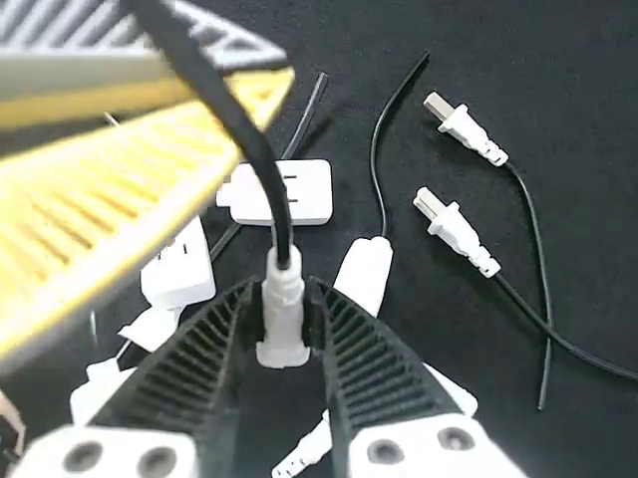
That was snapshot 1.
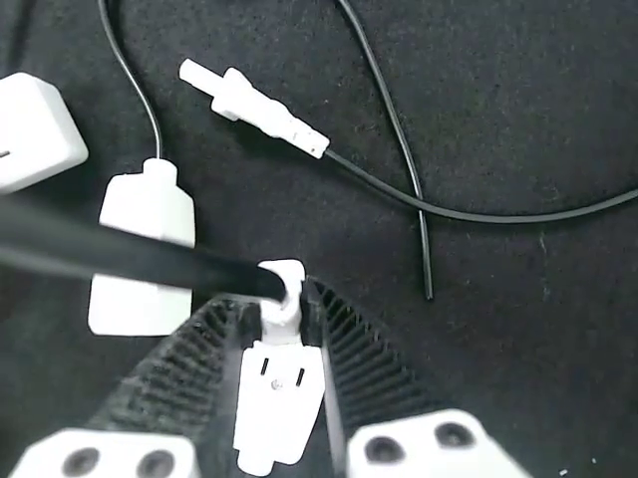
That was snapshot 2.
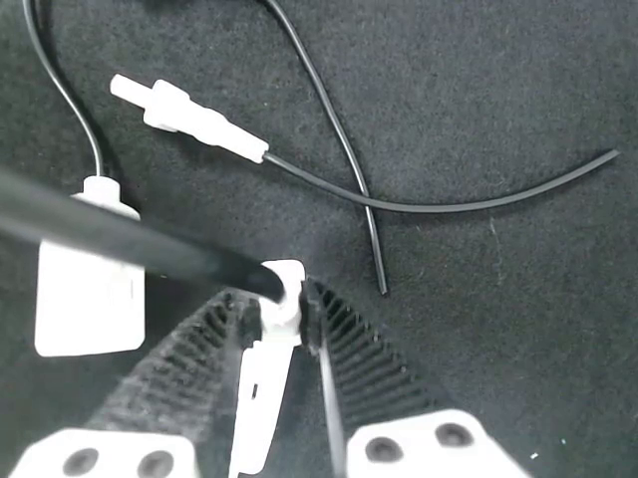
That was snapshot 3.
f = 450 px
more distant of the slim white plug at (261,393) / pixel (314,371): Pixel (314,371).
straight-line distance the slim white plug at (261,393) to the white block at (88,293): 6.1 cm.
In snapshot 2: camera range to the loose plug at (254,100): 14.3 cm.
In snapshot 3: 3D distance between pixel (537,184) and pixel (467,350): 6.3 cm.
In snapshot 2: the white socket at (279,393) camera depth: 14.6 cm.
